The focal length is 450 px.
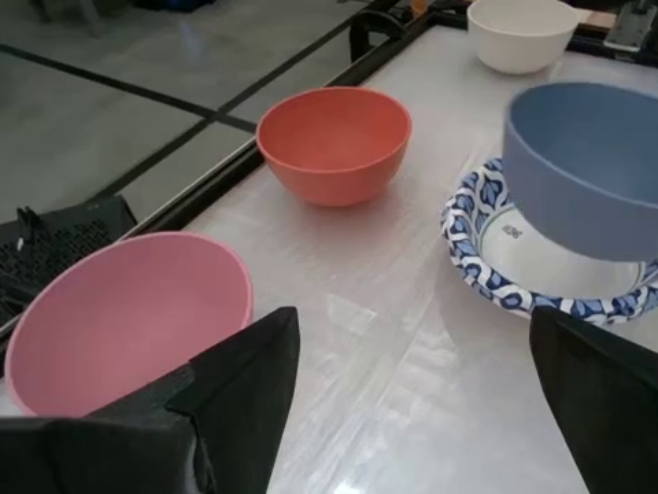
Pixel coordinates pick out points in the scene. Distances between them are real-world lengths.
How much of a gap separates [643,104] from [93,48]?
3644mm

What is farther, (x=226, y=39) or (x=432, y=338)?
(x=226, y=39)

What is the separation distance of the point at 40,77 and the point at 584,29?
3215mm

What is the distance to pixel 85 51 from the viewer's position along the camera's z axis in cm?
315.8

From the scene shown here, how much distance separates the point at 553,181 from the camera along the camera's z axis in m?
0.227

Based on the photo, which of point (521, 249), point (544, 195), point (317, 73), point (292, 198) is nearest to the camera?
point (544, 195)

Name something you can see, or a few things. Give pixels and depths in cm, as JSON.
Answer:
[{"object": "patterned bowls", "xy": [565, 268], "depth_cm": 36.1}, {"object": "blue bowl", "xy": [624, 165], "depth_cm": 29.3}]

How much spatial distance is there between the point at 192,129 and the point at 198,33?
1.316 meters

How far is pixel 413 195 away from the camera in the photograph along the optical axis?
1.517 feet

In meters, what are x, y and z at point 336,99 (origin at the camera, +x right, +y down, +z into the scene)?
(0.009, -0.160, 0.485)

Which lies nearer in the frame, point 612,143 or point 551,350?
point 551,350

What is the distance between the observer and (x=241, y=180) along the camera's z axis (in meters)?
0.495

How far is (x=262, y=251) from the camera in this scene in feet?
1.381

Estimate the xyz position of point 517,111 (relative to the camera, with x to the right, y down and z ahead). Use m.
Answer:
(0.123, -0.088, 0.279)

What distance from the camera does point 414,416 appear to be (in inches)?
11.84

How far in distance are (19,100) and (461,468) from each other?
3.231m

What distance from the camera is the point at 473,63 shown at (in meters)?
0.671

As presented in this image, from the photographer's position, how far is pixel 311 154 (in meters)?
0.490
